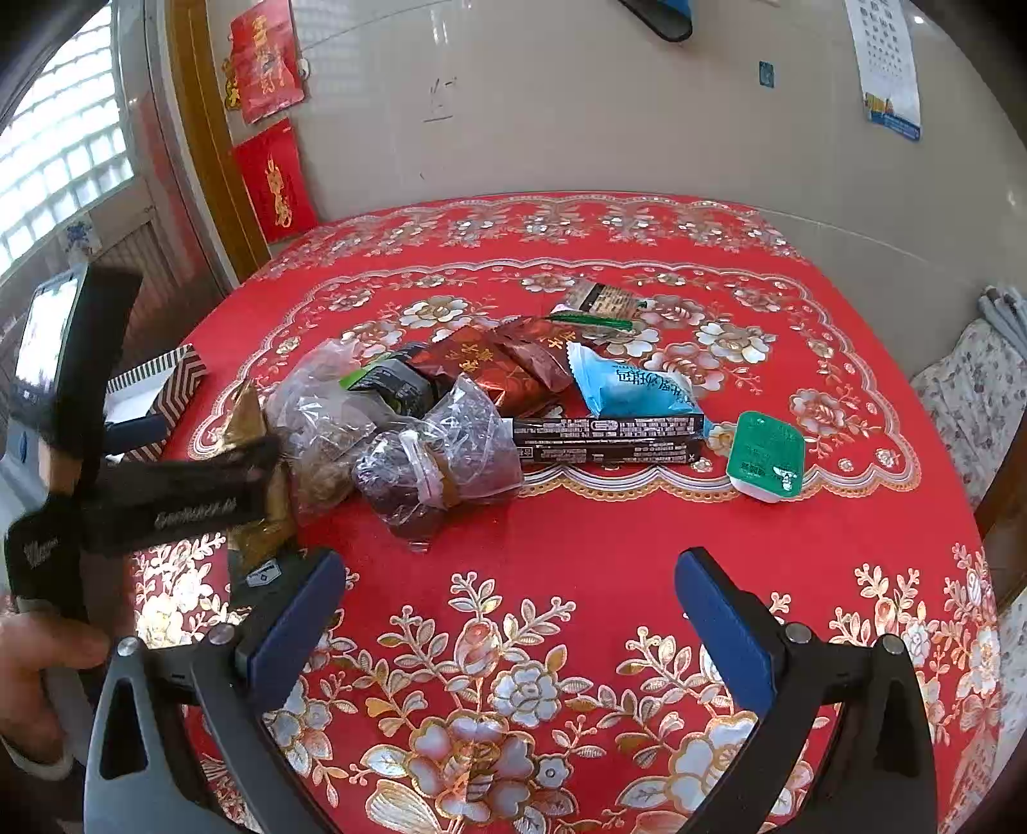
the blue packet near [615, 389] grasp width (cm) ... 2.7
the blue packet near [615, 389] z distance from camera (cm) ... 18.9
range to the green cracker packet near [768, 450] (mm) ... 174
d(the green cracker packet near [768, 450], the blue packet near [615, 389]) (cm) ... 9.0
